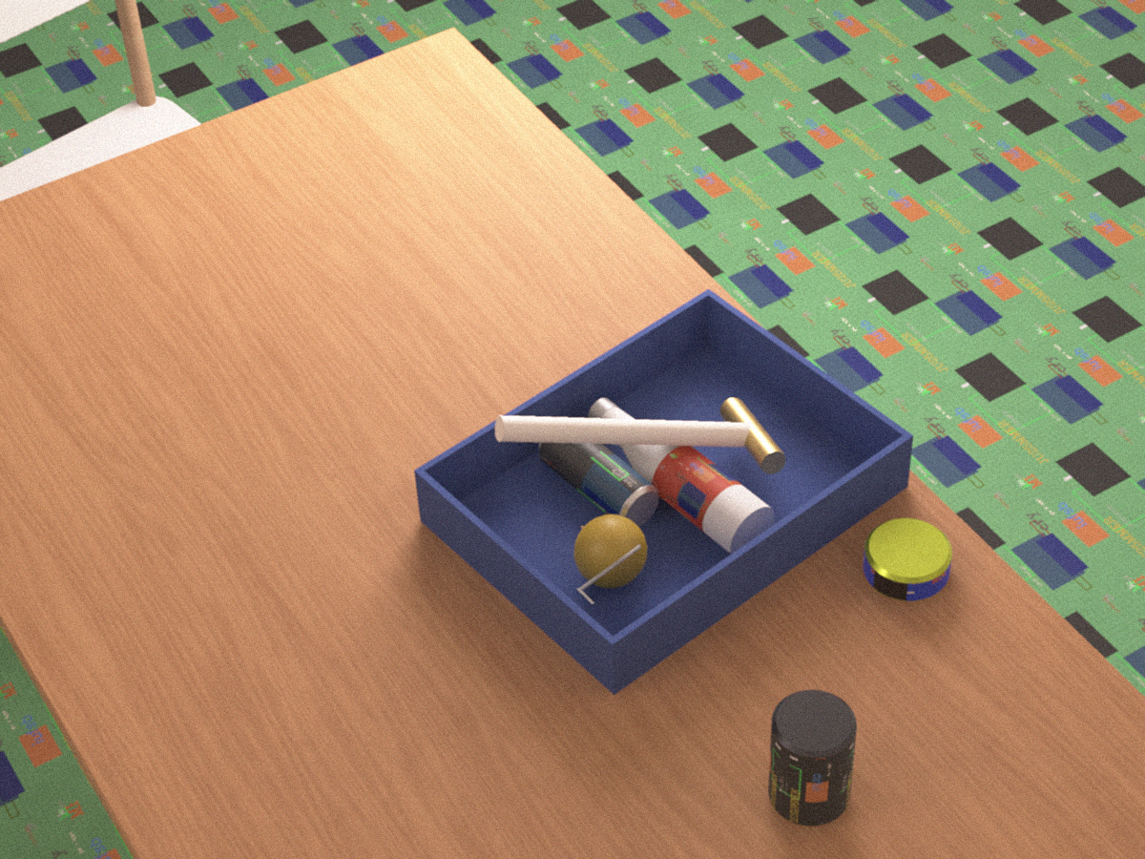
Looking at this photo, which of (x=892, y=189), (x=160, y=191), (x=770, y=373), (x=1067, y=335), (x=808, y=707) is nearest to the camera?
(x=808, y=707)

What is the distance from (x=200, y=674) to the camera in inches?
82.84

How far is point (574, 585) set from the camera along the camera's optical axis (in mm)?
2162

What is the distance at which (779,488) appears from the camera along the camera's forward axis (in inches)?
88.38

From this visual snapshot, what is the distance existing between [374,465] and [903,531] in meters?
0.553

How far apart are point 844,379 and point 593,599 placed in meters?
1.314

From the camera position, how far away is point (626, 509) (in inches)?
85.68

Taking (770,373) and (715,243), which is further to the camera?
(715,243)

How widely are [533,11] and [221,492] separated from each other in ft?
6.667

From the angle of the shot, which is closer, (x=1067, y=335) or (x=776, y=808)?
(x=776, y=808)

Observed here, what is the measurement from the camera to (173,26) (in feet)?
13.473

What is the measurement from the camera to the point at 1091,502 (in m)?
3.179

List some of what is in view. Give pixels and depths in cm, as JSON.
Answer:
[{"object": "can", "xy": [907, 559], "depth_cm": 212.8}, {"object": "bottle", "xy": [696, 487], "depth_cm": 216.7}]

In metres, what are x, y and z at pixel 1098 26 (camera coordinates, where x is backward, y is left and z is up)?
(-4.002, -0.961, 0.736)

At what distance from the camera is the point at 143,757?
203.7 cm

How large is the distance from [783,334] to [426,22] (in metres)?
1.067

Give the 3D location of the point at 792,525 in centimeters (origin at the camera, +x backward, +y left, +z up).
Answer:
(-212.3, -21.3, -9.3)

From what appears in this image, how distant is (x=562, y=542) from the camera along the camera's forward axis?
7.227 feet
